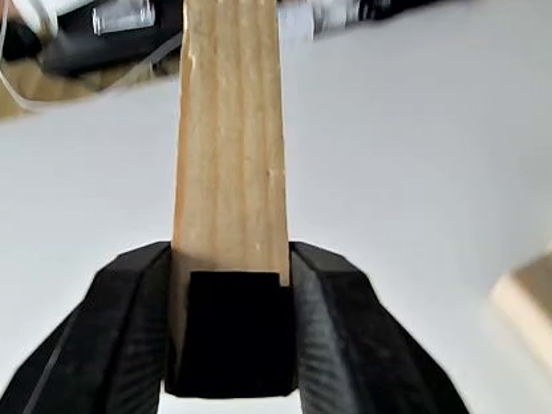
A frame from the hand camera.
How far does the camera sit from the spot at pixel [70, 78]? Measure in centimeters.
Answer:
Around 55.5cm.
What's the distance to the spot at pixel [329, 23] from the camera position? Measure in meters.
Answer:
0.510m from the camera.
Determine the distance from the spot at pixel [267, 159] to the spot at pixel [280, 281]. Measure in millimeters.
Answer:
It comes to 33mm.
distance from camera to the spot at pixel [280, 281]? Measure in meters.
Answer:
Maybe 0.092m.
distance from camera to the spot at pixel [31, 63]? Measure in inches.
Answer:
24.1in.
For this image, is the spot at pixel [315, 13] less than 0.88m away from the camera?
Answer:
yes
